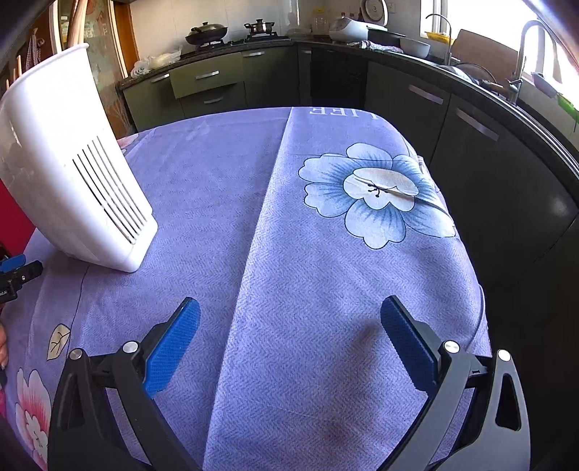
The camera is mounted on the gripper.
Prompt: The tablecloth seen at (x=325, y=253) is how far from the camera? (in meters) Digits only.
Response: 0.141

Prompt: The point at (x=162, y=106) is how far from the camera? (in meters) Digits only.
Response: 1.195

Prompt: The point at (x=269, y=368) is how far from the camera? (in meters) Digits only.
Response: 0.101

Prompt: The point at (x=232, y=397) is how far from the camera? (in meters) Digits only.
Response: 0.090

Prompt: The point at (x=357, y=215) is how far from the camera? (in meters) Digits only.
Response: 0.159

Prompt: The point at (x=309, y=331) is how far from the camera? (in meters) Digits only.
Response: 0.112

